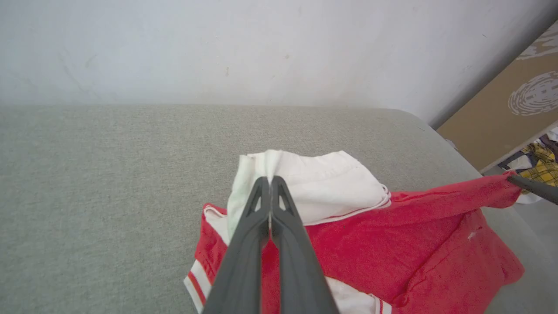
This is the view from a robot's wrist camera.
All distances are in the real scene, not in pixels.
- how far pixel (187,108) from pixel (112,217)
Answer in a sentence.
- The Euclidean distance from pixel (187,108) to pixel (112,217) measures 196 millimetres.
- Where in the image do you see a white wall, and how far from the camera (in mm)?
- (217,44), 391 millimetres
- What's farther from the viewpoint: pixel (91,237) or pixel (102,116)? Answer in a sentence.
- Given pixel (91,237) and pixel (102,116), the farther one from the lens is pixel (102,116).
